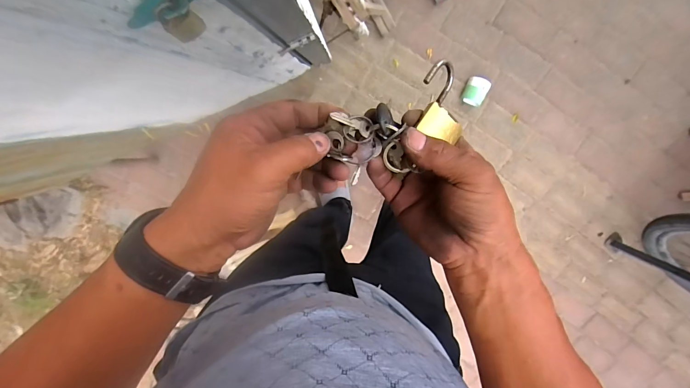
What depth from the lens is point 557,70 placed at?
3.717 feet

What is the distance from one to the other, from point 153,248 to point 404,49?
1.116 meters

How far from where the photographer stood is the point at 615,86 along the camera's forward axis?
1.132 m

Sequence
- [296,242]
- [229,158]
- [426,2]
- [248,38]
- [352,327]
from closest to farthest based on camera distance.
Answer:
[229,158] → [352,327] → [248,38] → [296,242] → [426,2]

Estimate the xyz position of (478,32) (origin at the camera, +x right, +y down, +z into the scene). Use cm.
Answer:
(45.9, -55.3, 113.7)

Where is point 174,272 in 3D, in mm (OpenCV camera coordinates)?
(-113, 52, 221)

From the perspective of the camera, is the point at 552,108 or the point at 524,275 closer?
the point at 524,275

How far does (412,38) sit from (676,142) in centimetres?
96.2

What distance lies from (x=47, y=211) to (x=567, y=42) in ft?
6.452

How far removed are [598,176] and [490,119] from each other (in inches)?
17.30

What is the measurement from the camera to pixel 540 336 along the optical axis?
0.253 m

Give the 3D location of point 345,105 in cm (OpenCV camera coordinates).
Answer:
(0.3, -32.3, 120.7)

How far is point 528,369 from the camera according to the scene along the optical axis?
250 mm

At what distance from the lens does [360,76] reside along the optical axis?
3.873ft

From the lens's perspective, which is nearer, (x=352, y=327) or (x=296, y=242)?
(x=352, y=327)

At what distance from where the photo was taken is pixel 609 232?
1.241 metres

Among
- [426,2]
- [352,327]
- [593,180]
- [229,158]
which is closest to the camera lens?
[229,158]

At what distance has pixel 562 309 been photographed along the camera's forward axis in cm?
130.9

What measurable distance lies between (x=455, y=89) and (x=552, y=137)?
38.8 cm

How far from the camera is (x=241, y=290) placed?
417 mm

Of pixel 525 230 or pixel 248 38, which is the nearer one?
pixel 248 38

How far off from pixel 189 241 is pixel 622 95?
4.725 ft

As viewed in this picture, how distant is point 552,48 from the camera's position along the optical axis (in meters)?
1.136
